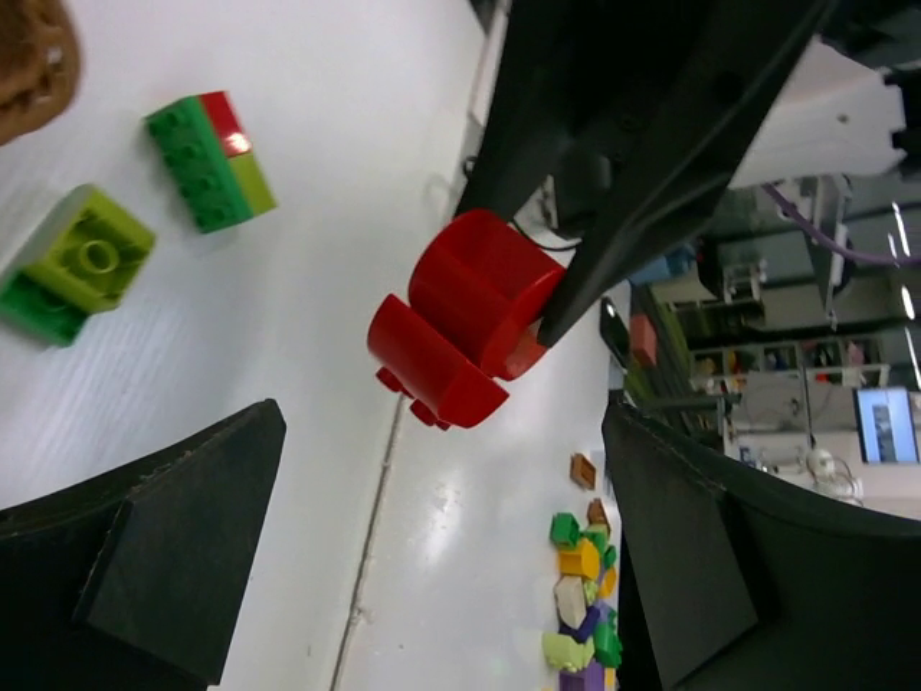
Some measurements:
Which direction must the brown wicker tray at pixel <39, 51> be moved, horizontally, to be centred in the photograph? right
Without moving the square lime brick at pixel <88, 251>, would the gripper need to be moved left to get in line with it? yes
Is your hand currently to the right of the green lego at pixel <39, 313>? yes
To reach the brown wicker tray at pixel <39, 51> in this image, which way should the square lime brick at pixel <88, 251> go vertically? up
Considering only the image's vertical axis, to reach the green lego at pixel <39, 313>, which way does the brown wicker tray at pixel <39, 51> need to move? down
